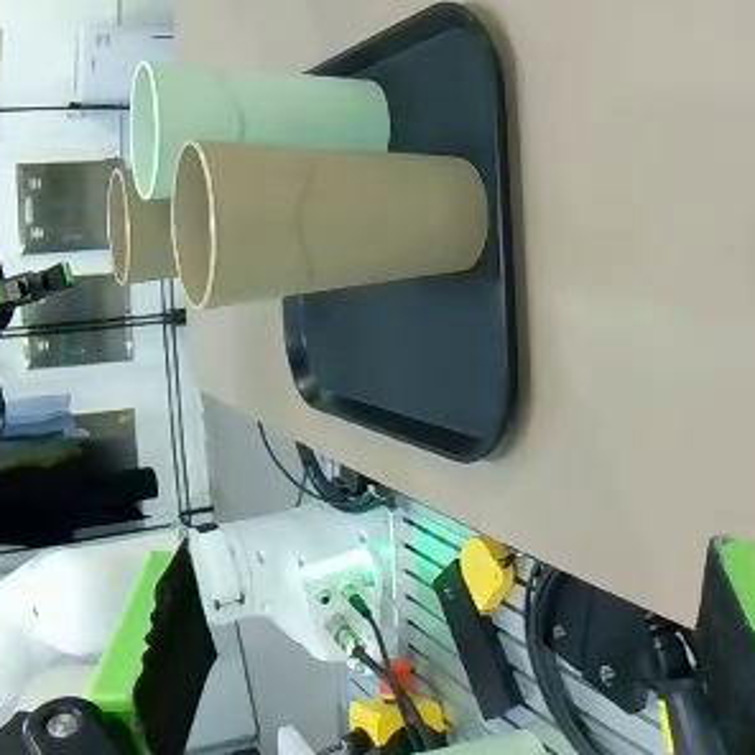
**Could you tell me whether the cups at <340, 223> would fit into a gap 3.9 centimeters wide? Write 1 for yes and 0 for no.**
0

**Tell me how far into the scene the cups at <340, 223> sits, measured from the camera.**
454 millimeters.

